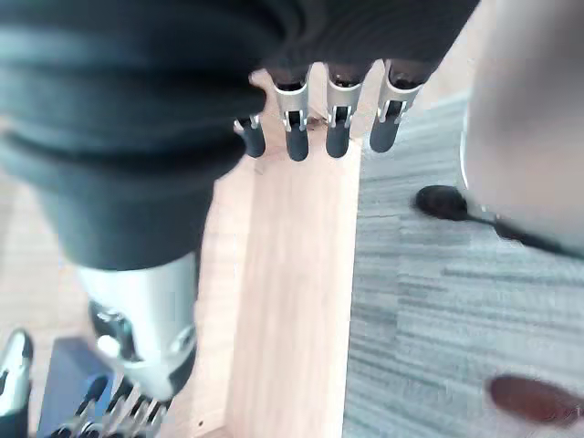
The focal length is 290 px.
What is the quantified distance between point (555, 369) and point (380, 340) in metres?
0.265

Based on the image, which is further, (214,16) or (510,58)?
(510,58)

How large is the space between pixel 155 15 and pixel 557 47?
15.9 centimetres

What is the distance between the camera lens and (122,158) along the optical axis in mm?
63

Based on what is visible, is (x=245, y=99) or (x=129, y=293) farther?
(x=129, y=293)

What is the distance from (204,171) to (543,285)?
56.4cm

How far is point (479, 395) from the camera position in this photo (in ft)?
1.666

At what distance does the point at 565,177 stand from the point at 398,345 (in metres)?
0.508

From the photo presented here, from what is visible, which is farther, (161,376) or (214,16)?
(161,376)

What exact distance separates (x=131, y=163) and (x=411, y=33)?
7.1 centimetres

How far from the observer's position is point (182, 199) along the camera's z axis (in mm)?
80

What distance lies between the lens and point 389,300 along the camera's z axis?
55.6 centimetres

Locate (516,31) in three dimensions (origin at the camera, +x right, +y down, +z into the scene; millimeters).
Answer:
(105, -89, 126)

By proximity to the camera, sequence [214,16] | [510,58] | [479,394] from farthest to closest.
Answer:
[479,394] → [510,58] → [214,16]

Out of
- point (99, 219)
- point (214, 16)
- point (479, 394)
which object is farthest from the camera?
point (479, 394)

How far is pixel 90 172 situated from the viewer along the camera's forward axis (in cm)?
6.3

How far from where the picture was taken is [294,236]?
0.578 metres

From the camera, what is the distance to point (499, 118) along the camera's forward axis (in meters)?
0.146

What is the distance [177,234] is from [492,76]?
0.542 feet

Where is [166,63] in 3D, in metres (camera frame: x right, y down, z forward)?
(-0.018, -0.028, 0.047)

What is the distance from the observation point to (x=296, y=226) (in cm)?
57.6

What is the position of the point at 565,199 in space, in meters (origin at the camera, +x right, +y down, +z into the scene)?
(0.136, -0.016, 0.136)

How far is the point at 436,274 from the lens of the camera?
1.698 ft
